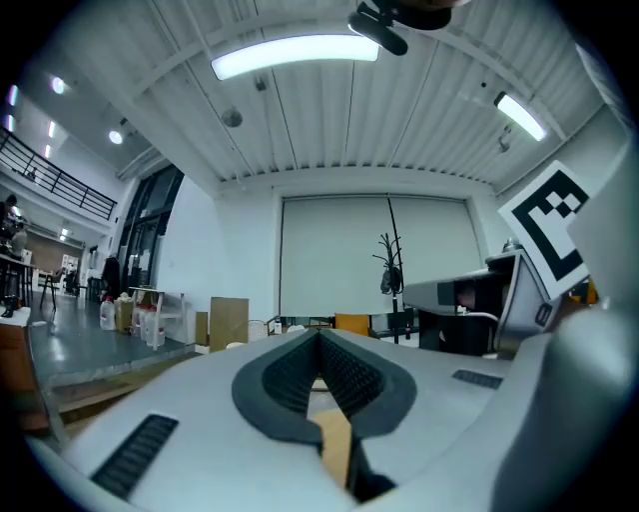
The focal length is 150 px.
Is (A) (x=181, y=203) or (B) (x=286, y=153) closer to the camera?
(B) (x=286, y=153)

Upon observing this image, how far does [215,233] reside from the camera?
2.171m

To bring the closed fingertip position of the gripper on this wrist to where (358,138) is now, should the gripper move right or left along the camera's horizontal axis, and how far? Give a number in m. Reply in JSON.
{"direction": "right", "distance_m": 0.528}

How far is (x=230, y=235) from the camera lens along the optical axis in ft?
7.038

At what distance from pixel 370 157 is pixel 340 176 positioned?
545 mm

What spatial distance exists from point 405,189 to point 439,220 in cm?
81.7

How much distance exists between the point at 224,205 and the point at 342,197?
6.631ft

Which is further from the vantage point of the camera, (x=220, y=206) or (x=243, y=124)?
(x=220, y=206)

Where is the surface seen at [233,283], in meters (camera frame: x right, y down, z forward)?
(-1.207, 0.382, 1.972)

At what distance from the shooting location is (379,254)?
211.4cm

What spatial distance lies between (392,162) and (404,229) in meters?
1.079

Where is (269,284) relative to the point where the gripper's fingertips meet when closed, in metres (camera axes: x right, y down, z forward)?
(-0.658, 0.316, 1.827)

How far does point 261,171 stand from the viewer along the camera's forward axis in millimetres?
2184

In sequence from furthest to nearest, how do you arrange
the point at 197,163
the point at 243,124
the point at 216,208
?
1. the point at 216,208
2. the point at 197,163
3. the point at 243,124

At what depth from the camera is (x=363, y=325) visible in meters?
1.650

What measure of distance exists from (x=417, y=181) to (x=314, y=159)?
1.688 metres

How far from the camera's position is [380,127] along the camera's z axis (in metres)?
1.449

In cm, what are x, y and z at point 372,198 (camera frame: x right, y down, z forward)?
(90.8, -96.4, 233.0)

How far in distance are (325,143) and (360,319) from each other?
227.8 cm

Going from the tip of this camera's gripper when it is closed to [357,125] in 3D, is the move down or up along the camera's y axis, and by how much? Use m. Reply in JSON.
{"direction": "up", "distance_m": 1.642}

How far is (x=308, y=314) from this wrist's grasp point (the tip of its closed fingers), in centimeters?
202.9

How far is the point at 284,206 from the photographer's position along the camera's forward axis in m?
2.397

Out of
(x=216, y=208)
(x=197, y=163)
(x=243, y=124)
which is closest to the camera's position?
(x=243, y=124)

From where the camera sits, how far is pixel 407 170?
208.3 cm

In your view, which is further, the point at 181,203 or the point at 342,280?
the point at 181,203

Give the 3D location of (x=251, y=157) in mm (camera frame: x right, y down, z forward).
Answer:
(-976, -1450, 1872)

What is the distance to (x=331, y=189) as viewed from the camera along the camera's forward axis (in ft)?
7.471
